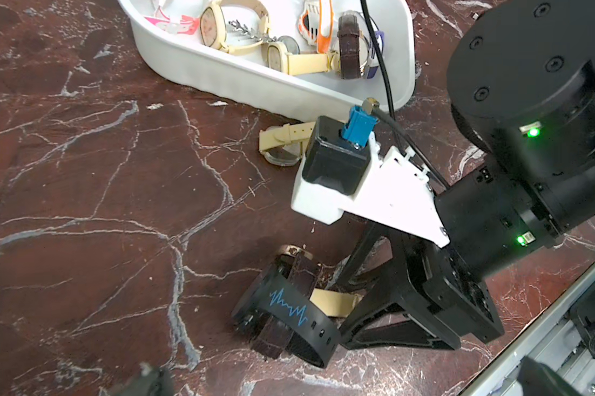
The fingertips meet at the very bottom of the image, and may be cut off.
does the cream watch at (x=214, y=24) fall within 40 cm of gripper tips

Yes.

